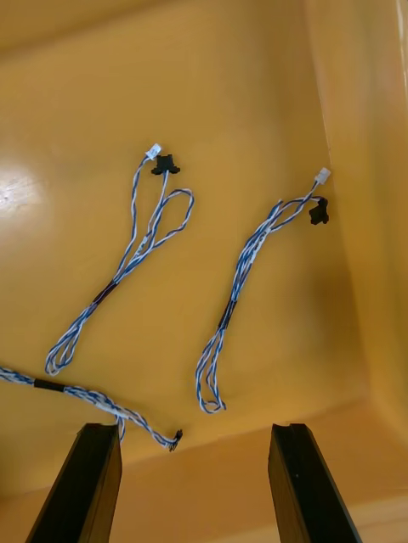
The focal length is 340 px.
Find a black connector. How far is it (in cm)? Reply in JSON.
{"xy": [320, 214], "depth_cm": 18.3}
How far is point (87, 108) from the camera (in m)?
0.180
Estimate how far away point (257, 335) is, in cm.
21.8
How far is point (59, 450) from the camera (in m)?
0.236
